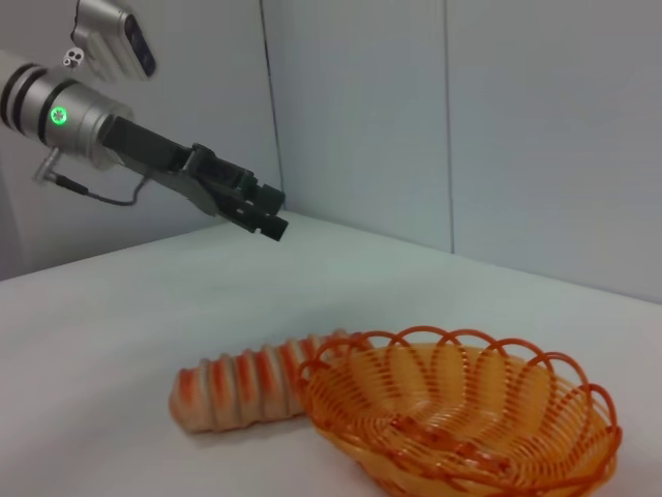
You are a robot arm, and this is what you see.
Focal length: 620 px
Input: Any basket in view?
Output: Yes.
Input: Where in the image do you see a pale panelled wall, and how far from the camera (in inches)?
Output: (x=440, y=124), 28 inches
